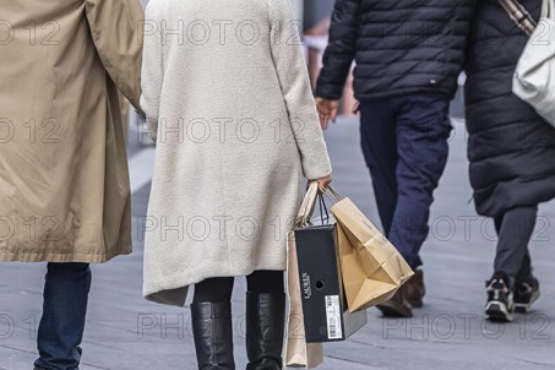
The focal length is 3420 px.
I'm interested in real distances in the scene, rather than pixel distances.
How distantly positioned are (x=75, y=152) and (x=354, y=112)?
524cm

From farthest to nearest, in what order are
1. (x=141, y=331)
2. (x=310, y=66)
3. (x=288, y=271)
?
(x=310, y=66)
(x=141, y=331)
(x=288, y=271)

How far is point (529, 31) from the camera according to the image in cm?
1476

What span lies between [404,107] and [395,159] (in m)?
0.47

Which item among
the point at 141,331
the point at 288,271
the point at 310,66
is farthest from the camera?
the point at 310,66

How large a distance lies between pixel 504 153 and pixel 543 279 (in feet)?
8.71

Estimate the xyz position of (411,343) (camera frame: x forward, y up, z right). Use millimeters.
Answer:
(13672, -635, 534)

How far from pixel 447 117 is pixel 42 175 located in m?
4.93

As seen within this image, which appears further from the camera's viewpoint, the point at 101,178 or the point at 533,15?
the point at 533,15

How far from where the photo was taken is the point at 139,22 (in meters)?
10.3

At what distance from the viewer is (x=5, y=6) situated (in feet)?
33.3

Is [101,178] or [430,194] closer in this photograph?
[101,178]

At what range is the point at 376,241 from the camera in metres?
10.1

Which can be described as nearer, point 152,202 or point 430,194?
point 152,202

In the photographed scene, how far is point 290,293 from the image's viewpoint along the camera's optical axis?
33.2 ft

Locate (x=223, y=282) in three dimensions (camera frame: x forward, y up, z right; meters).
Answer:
(10.23, -0.29, -0.16)

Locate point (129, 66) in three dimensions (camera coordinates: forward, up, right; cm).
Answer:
(1021, 35, -44)

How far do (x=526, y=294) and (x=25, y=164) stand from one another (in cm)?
554

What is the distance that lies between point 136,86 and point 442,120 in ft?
15.5

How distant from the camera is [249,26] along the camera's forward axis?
1001 centimetres

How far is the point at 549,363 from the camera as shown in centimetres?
1296

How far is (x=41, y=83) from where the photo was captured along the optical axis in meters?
10.1

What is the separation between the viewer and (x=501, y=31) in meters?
14.9
